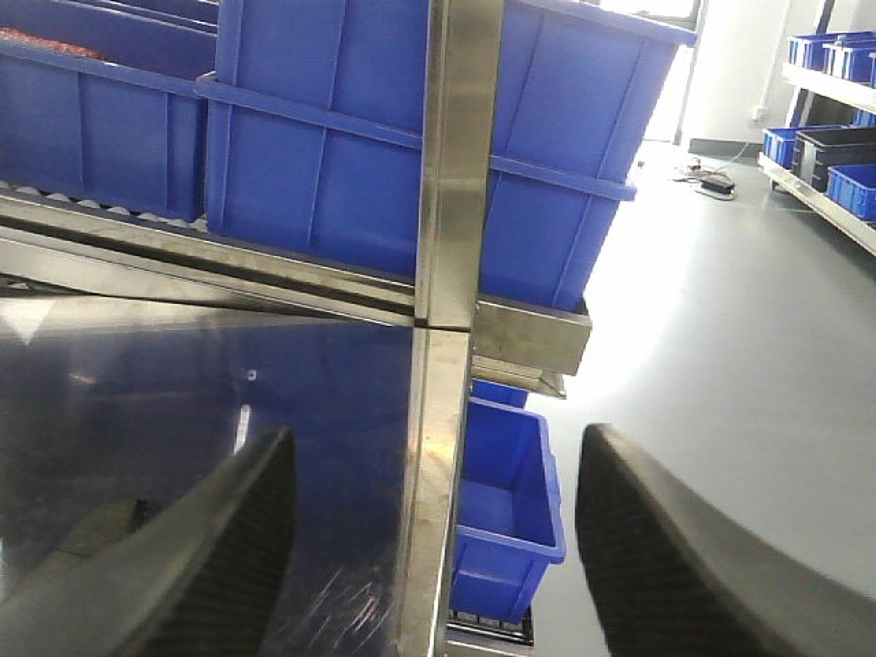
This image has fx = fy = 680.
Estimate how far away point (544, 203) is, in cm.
75.0
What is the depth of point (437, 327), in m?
0.719
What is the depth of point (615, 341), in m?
2.613
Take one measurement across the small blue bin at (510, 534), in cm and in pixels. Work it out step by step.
Physical size ≈ 40.5 cm
Edge pixels: (503, 620), (522, 411)
Size in the image = √((522 - 503)² + (620 - 411)²) = 210 px
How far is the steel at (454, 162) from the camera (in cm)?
63.8
